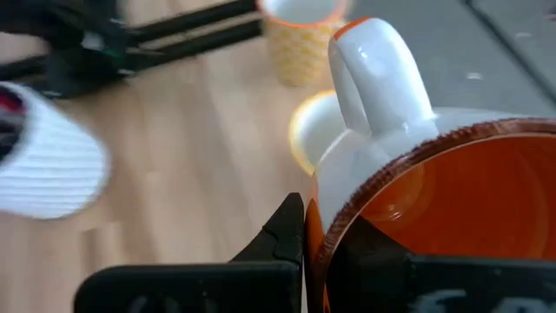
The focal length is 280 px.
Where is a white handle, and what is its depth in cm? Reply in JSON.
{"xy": [383, 98], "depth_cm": 7.6}
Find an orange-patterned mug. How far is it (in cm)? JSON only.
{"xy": [439, 172], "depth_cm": 12.5}
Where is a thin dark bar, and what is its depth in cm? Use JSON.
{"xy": [240, 33], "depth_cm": 41.7}
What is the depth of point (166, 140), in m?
0.398
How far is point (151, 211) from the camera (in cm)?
35.9
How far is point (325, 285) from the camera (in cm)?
7.2
